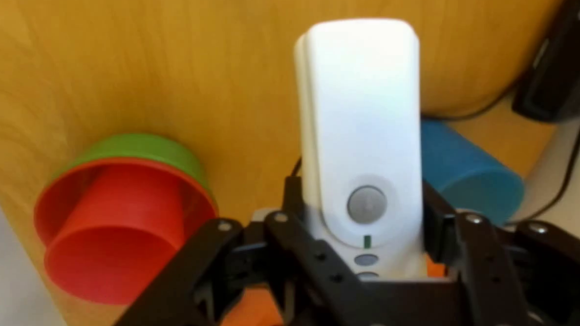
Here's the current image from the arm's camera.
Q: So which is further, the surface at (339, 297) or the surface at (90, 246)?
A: The surface at (90, 246)
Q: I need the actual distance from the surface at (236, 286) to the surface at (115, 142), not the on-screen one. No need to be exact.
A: Roughly 7 inches
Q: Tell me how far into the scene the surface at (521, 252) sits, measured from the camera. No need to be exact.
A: Roughly 5 inches
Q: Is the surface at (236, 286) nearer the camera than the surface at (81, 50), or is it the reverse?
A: The surface at (236, 286)
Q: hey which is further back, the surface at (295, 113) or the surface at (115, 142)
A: The surface at (295, 113)
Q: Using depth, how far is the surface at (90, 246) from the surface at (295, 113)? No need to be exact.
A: Roughly 7 inches
